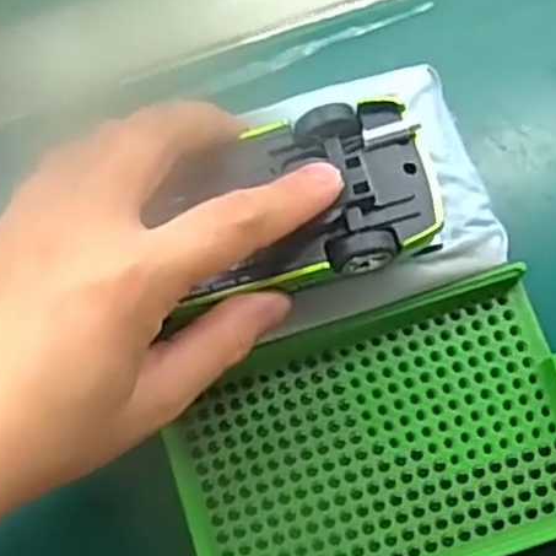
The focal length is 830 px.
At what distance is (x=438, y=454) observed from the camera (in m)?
0.285

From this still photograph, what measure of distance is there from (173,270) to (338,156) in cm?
7.5

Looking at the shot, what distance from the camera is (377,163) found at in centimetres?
26.9

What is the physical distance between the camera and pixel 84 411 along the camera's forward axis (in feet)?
0.722

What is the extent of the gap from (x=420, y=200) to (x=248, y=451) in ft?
0.338

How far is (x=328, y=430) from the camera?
287 mm

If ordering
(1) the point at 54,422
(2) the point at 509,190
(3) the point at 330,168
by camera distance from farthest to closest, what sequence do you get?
(2) the point at 509,190
(3) the point at 330,168
(1) the point at 54,422

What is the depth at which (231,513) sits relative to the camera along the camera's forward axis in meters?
0.280

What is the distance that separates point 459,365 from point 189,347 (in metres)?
0.103

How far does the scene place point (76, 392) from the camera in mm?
217

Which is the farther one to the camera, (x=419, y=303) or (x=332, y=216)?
(x=419, y=303)

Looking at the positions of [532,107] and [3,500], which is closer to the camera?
[3,500]

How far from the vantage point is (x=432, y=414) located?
0.948 ft

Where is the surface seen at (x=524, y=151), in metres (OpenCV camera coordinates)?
(0.096, -0.049, 0.329)

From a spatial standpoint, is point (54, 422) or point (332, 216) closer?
point (54, 422)

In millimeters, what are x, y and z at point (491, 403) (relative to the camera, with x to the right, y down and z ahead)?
(75, 44, 291)

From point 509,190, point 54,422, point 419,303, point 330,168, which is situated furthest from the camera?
point 509,190

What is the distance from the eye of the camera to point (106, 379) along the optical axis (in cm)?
22.1

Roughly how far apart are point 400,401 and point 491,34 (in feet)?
0.513

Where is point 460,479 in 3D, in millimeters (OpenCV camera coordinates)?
(63, 69, 283)

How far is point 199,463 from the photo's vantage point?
0.285 m

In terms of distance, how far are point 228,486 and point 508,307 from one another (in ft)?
0.388

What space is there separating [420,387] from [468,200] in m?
0.067
